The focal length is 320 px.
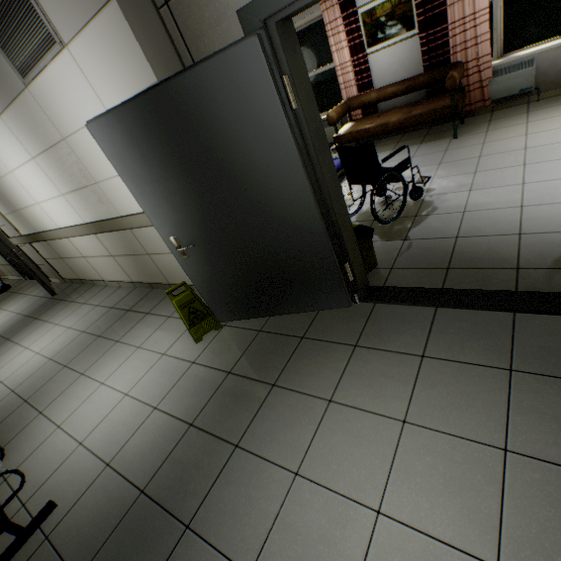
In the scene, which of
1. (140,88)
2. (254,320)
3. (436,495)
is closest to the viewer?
(436,495)

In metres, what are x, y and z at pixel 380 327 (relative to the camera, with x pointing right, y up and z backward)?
(0.80, -0.38, -2.49)

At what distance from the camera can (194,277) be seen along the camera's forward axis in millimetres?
3060

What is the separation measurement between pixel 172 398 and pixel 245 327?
3.00 feet

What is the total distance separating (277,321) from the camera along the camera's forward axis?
3077 millimetres

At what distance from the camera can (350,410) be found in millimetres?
2026

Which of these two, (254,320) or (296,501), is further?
(254,320)

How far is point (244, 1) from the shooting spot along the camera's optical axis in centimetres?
178

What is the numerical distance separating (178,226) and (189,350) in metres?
1.29

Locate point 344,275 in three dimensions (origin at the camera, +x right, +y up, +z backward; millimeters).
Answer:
(549, 38, -2658)

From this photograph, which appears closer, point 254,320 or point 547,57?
point 254,320

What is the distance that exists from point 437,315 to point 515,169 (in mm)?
2520

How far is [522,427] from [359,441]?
852 mm

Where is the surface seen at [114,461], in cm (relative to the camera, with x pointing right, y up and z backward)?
(-128, -140, -247)

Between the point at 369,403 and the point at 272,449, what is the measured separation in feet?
2.28

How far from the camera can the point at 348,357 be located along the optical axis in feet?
7.79

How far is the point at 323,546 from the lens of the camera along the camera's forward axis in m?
1.51

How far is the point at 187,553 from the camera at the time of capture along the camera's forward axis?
1.73 metres

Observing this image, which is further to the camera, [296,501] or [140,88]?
[140,88]

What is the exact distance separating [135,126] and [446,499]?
2.90 metres

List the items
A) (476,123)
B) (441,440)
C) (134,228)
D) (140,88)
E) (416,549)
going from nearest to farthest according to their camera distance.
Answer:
(416,549)
(441,440)
(140,88)
(134,228)
(476,123)

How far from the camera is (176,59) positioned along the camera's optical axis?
2199 millimetres

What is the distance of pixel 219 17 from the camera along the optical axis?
6.26ft
